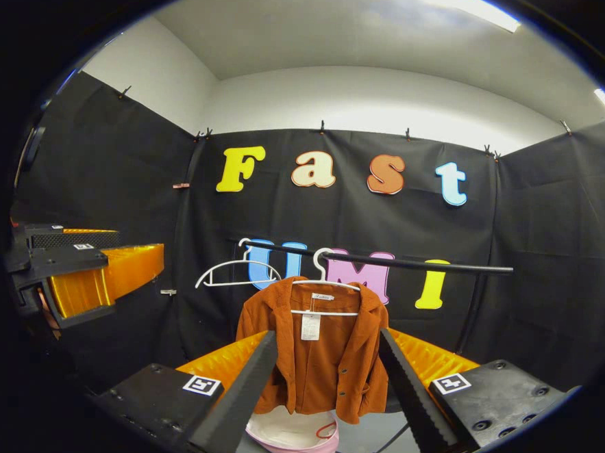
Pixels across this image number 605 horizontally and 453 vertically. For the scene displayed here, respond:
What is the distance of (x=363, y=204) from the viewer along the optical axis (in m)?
1.06

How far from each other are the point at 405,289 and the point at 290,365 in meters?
0.73

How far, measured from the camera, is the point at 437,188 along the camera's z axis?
99.9 cm

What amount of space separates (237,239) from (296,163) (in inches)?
22.02

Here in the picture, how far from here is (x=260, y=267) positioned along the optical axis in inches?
43.41

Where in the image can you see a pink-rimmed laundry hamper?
(298, 440)

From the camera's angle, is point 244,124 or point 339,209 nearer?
point 339,209

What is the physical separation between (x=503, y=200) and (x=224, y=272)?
67.17 inches

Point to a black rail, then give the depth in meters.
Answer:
(408, 263), 0.387 meters

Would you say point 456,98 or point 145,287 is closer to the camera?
point 145,287

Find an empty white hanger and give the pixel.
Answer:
(233, 267)

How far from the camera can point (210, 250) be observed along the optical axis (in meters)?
1.13

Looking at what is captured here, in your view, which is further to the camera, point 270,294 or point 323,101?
point 323,101

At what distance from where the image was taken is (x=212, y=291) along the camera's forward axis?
1.14 m

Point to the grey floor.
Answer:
(366, 438)

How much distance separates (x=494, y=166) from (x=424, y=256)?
872mm

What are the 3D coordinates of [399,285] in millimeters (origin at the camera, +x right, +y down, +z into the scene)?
(470, 332, 963)

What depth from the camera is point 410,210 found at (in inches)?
39.76

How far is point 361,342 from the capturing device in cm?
48.3

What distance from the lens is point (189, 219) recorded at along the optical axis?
115.4 centimetres

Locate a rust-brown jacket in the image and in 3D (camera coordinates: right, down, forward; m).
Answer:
(325, 363), at (0.055, 0.454, 0.519)

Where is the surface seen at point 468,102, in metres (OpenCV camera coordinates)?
(1.500, -1.359, 1.270)
